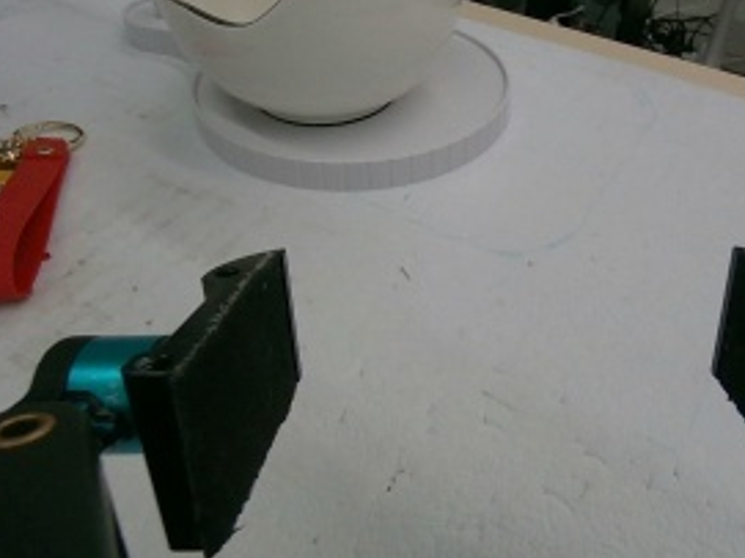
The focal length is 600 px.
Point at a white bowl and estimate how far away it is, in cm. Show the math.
Position in the image: (314, 53)
Edge pixels: (185, 56), (435, 56)
Apparent span = 435 - 185 = 250 px
Physical span ~ 10.8 cm
Distance from the camera = focal length * physical span / apparent span = 600 * 10.8 / 250 = 25.9 cm
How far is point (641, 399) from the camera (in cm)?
20.3
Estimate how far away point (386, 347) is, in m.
0.214
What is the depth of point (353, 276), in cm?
23.7
